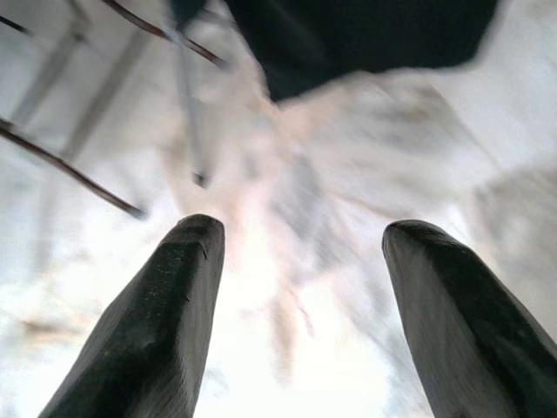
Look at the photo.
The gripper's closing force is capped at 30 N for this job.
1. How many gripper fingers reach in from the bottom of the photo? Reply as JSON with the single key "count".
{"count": 2}
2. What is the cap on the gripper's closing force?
The closing force is capped at 30 N.
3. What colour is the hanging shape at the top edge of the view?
Black or very dark
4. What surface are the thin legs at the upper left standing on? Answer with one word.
Floor
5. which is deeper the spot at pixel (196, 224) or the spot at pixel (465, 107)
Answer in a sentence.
The spot at pixel (465, 107) is farther.
